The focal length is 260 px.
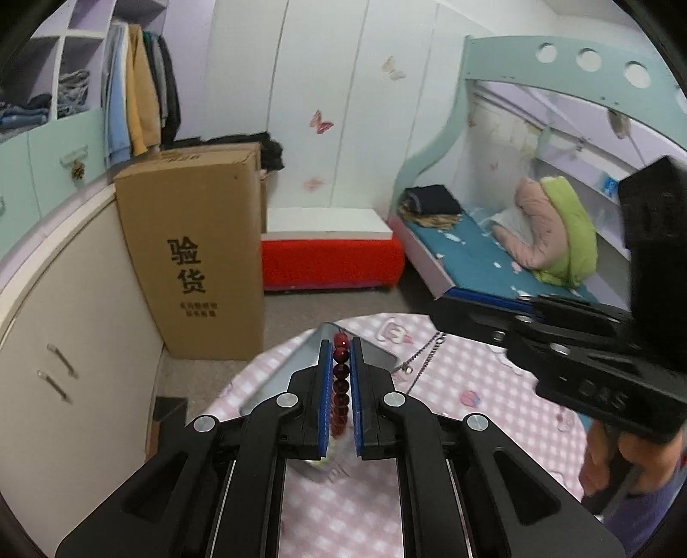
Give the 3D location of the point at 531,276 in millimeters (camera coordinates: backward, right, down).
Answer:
(-1188, 1062, -51)

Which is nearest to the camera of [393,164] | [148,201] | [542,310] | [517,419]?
[542,310]

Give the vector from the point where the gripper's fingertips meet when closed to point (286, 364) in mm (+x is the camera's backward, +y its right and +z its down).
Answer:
(-117, -51, 41)

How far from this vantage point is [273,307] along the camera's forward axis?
1.353m

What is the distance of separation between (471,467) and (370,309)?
1402 millimetres

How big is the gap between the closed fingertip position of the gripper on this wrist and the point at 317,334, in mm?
161

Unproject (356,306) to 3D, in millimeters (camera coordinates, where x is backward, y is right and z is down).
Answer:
(-1443, 93, 113)

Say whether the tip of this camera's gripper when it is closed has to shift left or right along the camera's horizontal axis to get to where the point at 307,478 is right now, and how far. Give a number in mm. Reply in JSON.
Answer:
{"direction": "left", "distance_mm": 31}

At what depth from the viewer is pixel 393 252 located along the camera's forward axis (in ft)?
4.477

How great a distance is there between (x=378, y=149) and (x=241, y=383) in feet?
4.661

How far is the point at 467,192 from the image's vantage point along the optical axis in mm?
1618

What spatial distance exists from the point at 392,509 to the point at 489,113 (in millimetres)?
1947

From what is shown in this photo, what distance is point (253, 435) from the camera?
2.51 inches

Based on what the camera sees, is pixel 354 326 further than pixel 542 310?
Yes

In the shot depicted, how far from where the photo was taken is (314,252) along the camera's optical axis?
126.0cm

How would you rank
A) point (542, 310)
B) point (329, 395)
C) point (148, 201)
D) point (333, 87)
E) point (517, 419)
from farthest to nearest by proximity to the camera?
point (333, 87), point (148, 201), point (517, 419), point (542, 310), point (329, 395)

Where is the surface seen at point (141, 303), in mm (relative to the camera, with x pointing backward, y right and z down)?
(-791, -735, 66)

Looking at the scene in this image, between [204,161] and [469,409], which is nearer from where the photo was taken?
[469,409]

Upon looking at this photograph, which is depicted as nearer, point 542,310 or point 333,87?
point 542,310

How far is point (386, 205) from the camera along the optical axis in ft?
5.199

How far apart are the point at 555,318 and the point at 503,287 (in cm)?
113.0

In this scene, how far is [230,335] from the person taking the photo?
0.992m

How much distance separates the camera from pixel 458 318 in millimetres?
119

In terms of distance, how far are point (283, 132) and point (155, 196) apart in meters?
0.831

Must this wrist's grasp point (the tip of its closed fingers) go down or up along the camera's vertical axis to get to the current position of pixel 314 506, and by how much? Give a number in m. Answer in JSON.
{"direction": "down", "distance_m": 0.176}

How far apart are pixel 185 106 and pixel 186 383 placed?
1.277 meters

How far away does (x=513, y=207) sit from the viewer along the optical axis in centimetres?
137.3
